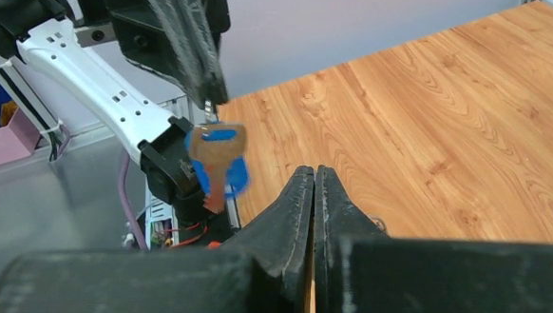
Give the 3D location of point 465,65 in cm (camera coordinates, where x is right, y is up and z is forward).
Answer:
(33.9, 16.3, 69.3)

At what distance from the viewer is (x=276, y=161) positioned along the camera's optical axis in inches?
25.17

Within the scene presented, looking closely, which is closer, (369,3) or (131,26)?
(131,26)

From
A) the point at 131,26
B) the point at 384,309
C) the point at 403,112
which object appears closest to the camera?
the point at 384,309

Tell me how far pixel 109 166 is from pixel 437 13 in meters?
0.702

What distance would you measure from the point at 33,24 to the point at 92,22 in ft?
1.124

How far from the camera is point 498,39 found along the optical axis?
28.51 inches

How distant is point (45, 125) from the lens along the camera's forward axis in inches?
30.39

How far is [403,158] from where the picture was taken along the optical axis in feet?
1.899

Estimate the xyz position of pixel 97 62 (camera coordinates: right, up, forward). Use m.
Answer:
(-0.212, 0.113, 0.500)

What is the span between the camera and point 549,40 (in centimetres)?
68.6

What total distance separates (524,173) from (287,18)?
0.482m

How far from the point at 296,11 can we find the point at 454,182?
0.427 metres

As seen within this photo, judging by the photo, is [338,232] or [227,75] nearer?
[338,232]

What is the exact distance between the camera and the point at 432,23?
823 millimetres

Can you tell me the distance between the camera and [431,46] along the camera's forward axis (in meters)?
0.757

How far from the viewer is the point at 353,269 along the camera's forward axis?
3.4 cm

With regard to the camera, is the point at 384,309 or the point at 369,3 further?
the point at 369,3

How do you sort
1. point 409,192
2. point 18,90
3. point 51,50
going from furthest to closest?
point 18,90, point 409,192, point 51,50

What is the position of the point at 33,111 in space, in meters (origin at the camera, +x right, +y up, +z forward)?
(-0.424, 0.080, 0.750)

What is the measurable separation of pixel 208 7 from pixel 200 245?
0.392 metres

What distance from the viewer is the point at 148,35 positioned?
20.3 cm

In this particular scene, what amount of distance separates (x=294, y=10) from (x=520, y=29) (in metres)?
0.439
